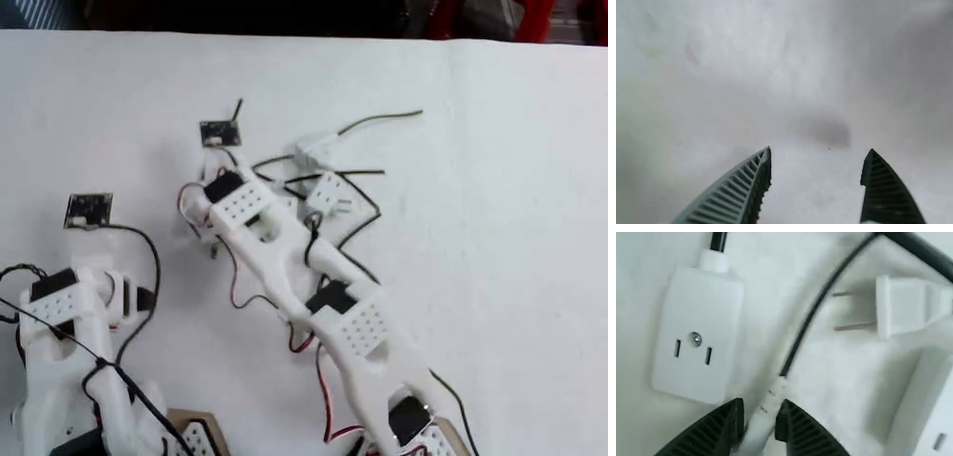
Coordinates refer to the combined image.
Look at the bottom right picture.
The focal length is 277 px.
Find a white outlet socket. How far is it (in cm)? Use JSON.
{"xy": [697, 337], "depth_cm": 11.8}
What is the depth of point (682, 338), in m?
0.118
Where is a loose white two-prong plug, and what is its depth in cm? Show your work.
Pixel: (900, 304)
Edge pixels: (893, 335), (897, 278)
Span in pixels = √((897 − 893)² + (335 − 278)²) = 57 px
Physical span ≈ 2.1 cm
Depth = focal length × physical span / span in pixels = 277 × 2.1 / 57 = 10.2 cm
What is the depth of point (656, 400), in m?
0.134
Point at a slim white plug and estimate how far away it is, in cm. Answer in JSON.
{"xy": [754, 438], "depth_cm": 11.9}
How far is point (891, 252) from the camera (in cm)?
10.5
